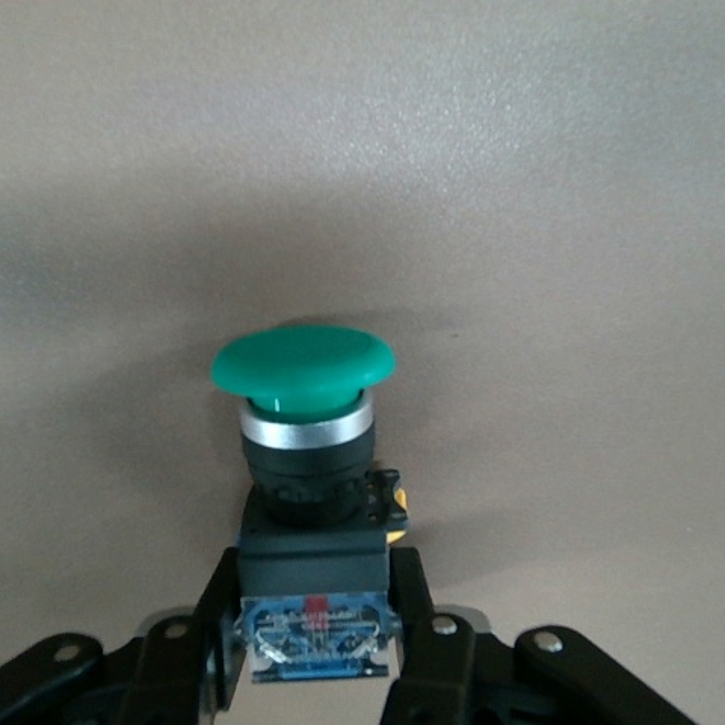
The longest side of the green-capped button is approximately 40 mm.
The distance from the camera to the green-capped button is 126 mm.
